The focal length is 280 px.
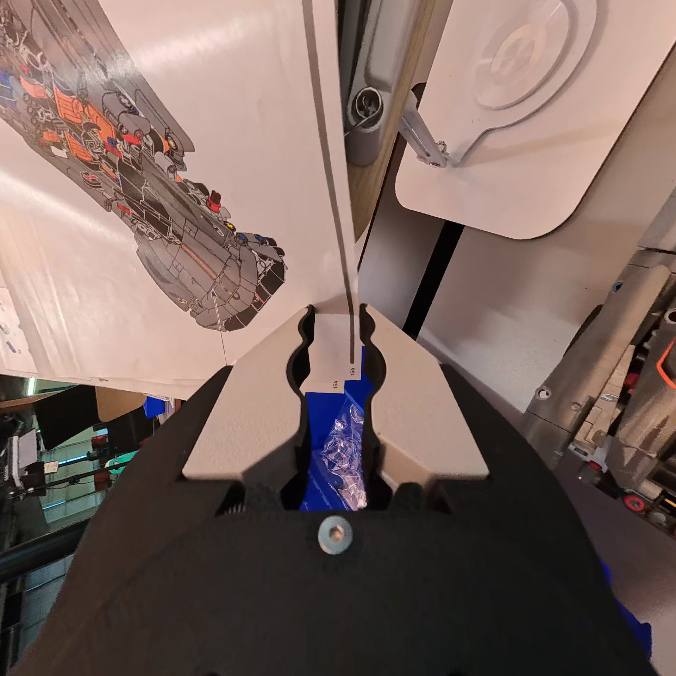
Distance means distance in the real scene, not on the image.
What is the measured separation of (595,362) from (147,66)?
220 millimetres

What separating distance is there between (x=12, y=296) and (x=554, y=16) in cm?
38.9

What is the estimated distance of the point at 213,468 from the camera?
6.4 centimetres

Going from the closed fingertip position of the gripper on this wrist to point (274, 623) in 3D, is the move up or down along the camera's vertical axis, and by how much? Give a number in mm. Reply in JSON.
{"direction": "down", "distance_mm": 56}

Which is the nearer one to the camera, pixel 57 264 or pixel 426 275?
pixel 57 264

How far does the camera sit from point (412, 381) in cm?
8.7

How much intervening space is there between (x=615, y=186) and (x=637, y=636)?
265mm

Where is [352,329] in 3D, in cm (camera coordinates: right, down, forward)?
(0.8, -0.5, 15.6)

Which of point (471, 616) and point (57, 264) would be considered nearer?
point (471, 616)

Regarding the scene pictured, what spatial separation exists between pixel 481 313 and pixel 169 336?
0.795 feet

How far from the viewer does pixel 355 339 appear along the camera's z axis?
6.26 inches

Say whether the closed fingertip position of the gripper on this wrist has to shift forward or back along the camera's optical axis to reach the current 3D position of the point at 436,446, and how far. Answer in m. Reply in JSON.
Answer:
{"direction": "back", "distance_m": 0.084}

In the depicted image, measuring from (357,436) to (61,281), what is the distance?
313 mm

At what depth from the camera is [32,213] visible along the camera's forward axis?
14.4 centimetres

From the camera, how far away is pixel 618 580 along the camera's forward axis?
0.644 feet

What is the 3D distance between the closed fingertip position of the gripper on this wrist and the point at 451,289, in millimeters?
162

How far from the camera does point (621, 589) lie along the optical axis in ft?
0.642

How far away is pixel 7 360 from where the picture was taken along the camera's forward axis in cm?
19.7

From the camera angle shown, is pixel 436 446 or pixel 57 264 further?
pixel 57 264

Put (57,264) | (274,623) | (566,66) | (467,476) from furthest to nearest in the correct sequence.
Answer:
1. (566,66)
2. (57,264)
3. (467,476)
4. (274,623)

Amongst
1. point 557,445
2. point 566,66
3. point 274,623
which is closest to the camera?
point 274,623

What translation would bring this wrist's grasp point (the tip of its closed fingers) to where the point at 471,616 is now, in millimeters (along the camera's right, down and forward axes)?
(19, 55, -111)

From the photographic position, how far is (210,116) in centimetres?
10.4

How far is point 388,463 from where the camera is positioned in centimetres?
6.9

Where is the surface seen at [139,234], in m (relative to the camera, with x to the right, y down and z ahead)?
(-0.098, -0.051, 0.139)

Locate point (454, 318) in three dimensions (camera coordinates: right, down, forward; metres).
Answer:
(0.110, -0.018, 0.270)

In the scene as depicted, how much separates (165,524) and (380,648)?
1.66 inches
